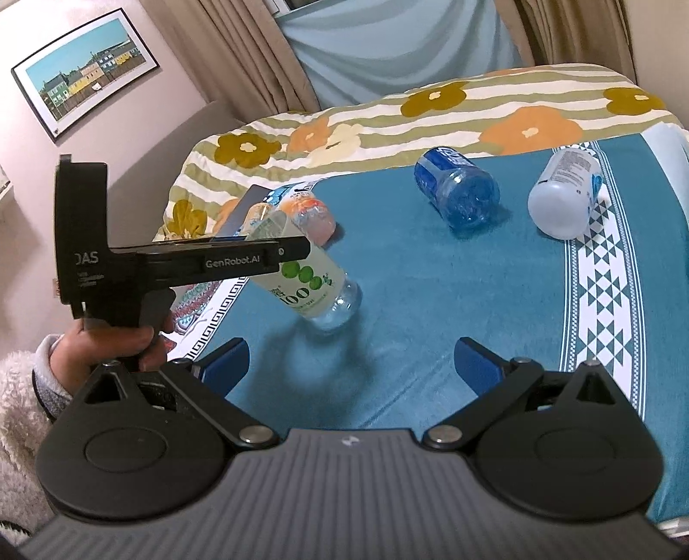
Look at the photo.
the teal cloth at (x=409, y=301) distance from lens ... 29 centimeters
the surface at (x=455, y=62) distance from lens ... 130 centimeters
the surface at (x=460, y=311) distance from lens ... 26 centimeters
